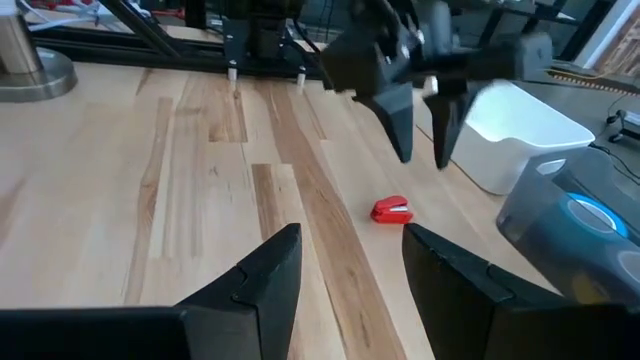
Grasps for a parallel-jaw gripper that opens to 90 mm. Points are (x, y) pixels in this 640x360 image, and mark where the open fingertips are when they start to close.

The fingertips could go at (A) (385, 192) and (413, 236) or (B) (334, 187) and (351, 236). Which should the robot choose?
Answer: A

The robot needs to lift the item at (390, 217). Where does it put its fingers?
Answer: [[382, 197], [398, 230]]

